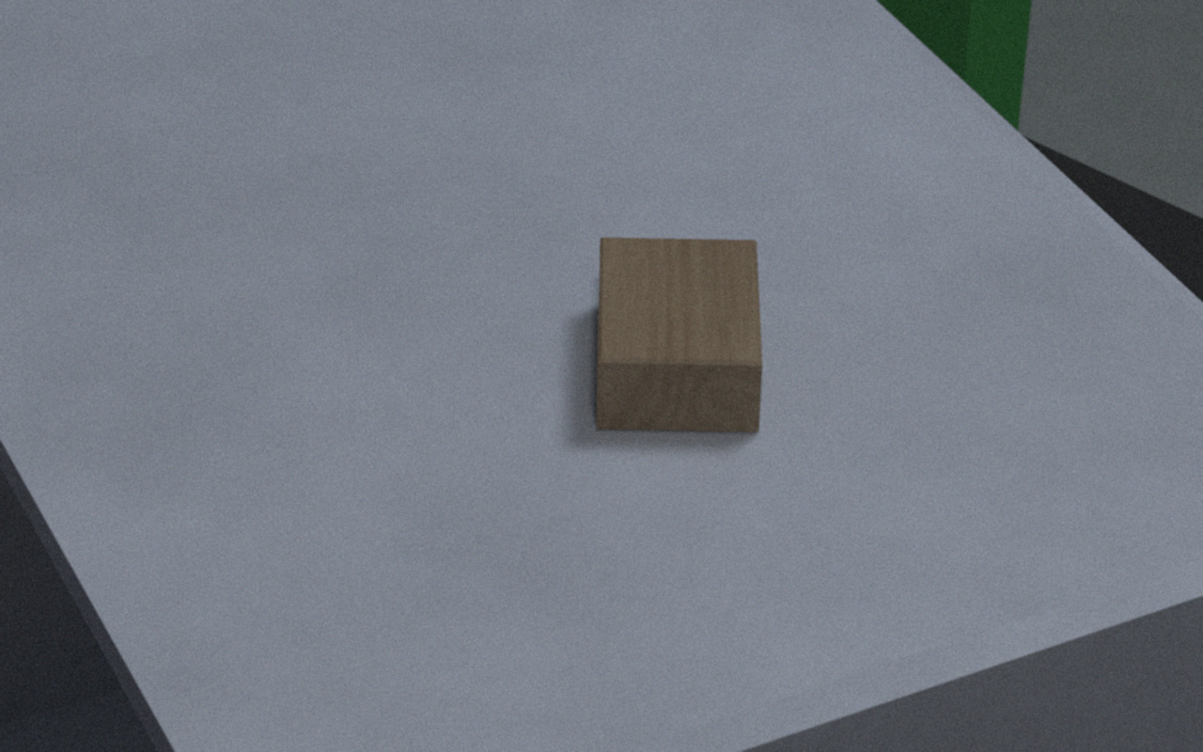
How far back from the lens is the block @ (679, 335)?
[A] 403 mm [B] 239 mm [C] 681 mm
C
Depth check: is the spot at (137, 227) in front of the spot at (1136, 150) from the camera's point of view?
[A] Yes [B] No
A
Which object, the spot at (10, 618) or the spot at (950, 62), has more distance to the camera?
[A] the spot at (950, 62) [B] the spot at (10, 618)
A
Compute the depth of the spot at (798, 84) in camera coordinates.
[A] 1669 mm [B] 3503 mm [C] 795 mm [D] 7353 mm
C
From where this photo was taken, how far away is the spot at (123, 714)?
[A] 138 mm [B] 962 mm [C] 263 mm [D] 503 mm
B
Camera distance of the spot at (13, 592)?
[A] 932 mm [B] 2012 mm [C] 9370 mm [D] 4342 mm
A
